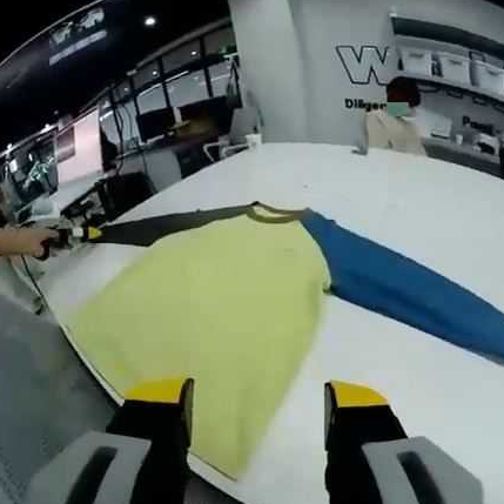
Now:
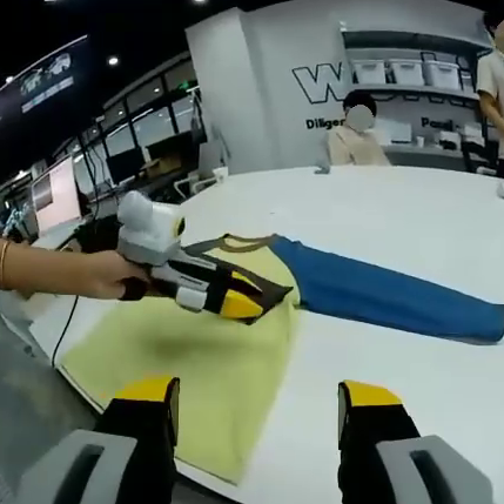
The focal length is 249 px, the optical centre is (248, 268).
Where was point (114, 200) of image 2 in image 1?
[140, 157]
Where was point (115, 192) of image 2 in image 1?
[142, 149]
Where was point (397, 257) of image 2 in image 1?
[432, 255]
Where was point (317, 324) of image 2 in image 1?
[345, 314]
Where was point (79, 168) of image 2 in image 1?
[107, 124]
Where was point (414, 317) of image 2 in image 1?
[444, 324]
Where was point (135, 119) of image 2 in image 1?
[169, 80]
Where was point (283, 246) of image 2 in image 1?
[316, 223]
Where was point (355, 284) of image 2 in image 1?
[388, 277]
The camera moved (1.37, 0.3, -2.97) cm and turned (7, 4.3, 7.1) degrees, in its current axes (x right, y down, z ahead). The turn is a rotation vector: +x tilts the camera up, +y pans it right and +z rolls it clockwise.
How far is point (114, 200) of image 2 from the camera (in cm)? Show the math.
Match in image 1: (140, 157)
Lens distortion: too large to triangulate
Estimated depth ≈ 236.1 cm
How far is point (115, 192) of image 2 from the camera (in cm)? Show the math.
Match in image 1: (142, 149)
Lens distortion: too large to triangulate
Estimated depth ≈ 251.1 cm
